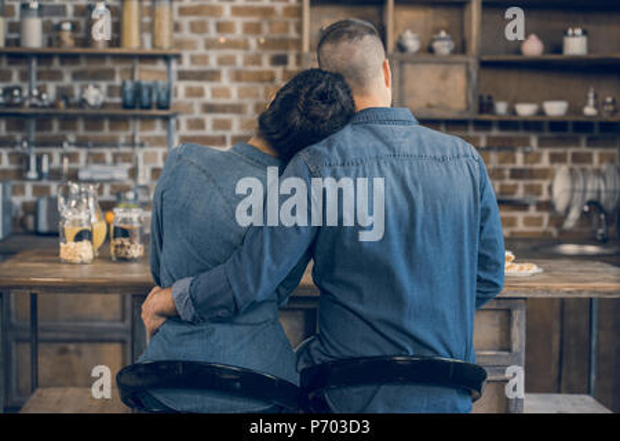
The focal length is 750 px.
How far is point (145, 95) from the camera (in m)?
3.752
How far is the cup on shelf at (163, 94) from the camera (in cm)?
376.2
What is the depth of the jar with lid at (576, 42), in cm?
373.0
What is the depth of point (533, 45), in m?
3.768
